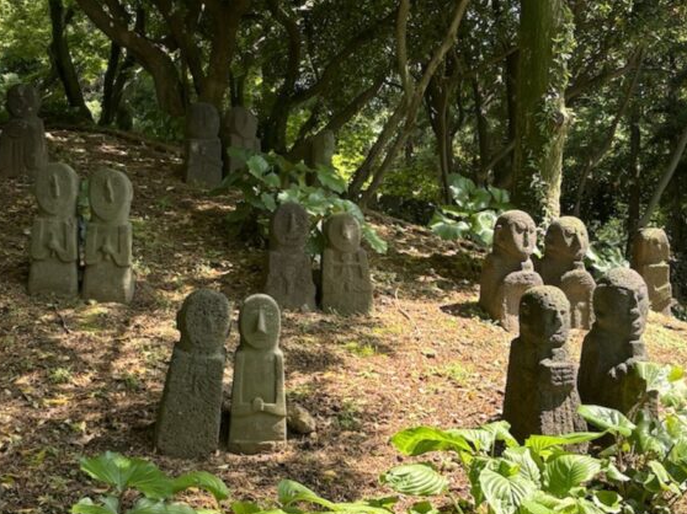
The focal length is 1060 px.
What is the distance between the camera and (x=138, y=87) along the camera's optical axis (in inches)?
846

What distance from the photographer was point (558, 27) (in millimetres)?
10415

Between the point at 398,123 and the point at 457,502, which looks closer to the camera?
the point at 457,502

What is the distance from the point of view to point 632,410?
5.70 m

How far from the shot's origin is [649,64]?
16327mm

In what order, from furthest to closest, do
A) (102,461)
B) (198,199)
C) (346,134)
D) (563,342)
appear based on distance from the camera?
(346,134) → (198,199) → (563,342) → (102,461)

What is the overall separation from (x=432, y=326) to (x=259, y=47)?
9494mm

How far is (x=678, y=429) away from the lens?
5.32 m

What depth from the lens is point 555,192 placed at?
10.3 m

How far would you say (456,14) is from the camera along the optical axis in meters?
11.4

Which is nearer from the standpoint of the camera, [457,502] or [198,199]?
[457,502]

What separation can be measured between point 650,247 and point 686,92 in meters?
7.66

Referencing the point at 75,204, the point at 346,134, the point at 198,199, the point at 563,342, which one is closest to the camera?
the point at 563,342

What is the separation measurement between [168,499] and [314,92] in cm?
1087

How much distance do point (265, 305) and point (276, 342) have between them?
22 cm

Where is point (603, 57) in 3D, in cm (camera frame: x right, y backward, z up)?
(338, -1379, 259)

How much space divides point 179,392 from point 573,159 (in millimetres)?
15224

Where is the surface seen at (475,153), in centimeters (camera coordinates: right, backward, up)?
(256, -2048, 200)

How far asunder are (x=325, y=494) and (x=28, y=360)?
2396 millimetres

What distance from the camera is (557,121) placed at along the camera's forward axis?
10223 millimetres

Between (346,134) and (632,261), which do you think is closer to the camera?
(632,261)

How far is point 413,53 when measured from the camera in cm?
1382

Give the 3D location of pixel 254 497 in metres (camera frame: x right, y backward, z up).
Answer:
(-0.43, -5.04, -1.16)
